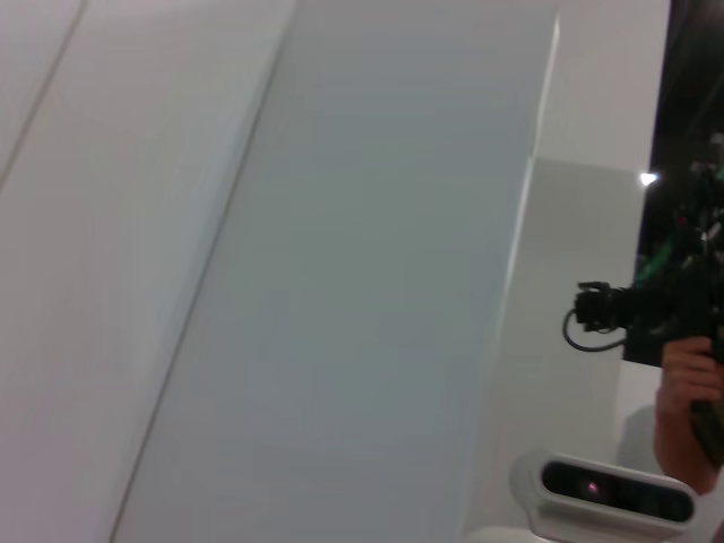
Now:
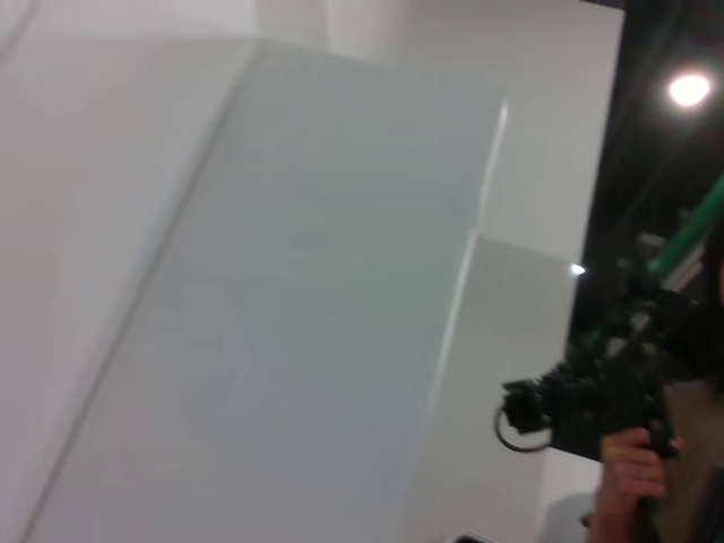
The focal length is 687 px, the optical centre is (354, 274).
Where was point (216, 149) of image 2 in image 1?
[268, 100]
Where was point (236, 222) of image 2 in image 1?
[295, 170]
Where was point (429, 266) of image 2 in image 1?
[488, 197]
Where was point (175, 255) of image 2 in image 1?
[240, 208]
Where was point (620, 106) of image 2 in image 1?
[684, 1]
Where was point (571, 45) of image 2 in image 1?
out of view
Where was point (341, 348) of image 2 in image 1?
[406, 285]
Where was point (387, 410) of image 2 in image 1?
[456, 340]
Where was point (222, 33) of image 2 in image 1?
out of view
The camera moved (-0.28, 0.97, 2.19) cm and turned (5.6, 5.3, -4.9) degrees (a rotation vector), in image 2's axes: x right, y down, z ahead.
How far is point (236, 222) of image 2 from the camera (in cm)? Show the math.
Same point in image 1: (295, 170)
Lens distortion: small
Corrected for the turn = (295, 170) rotated by (-5.6, -5.3, 4.9) degrees = (238, 230)
Disparity in y = 230 - 222 = 8 px, too small to triangulate
Depth: about 90.8 cm
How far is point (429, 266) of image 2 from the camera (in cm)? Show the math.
Same point in image 1: (488, 197)
Lens distortion: small
Corrected for the turn = (488, 197) rotated by (-5.6, -5.3, 4.9) degrees = (426, 274)
Disparity in y = 274 - 266 = 8 px, too small to triangulate
Depth: about 87.1 cm
